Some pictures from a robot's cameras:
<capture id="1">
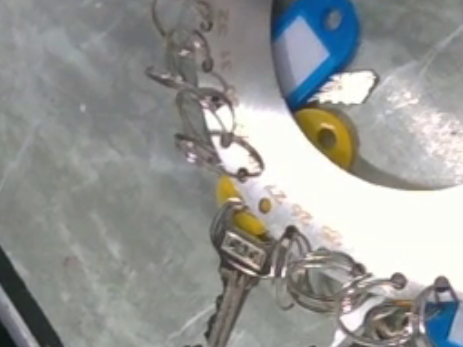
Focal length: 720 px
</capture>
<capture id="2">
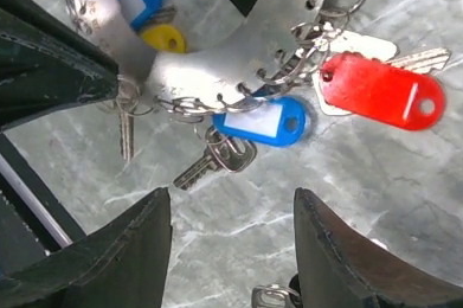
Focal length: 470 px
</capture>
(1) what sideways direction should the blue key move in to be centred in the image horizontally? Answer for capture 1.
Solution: left
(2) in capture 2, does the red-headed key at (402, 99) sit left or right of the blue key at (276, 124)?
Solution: right
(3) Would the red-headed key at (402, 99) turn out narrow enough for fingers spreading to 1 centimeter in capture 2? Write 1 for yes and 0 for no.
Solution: 0
